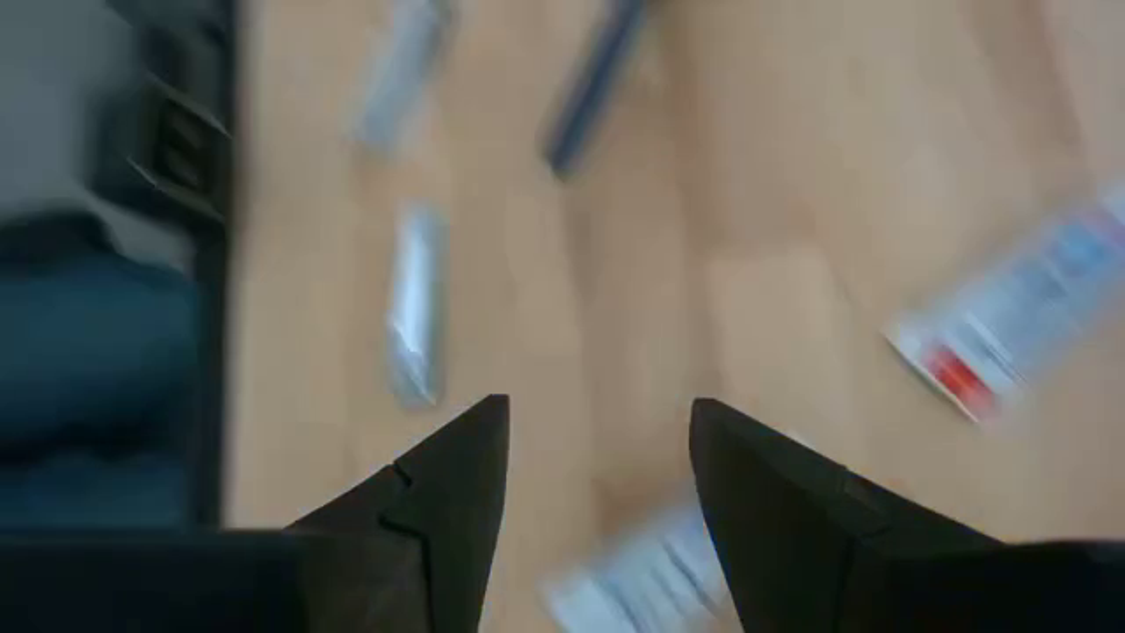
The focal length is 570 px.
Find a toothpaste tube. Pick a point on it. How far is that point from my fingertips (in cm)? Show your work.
Where the fingertips would meet: at (613, 417), depth ≈ 10.9 cm
Toothpaste tube: at (978, 343), depth ≈ 18.1 cm
Forward = object depth - fingertip depth = 18.1 - 10.9 = 7.2 cm
Right of the fingertips ≈ 12.4 cm
Down from the fingertips ≈ -1.1 cm
Distance = √(forward² + right² + down²) = √(7.2² + 12.4² + (-1.1)²) = 14.4 cm
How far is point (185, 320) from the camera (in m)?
0.252
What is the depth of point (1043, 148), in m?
0.201
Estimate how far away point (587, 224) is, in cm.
22.7
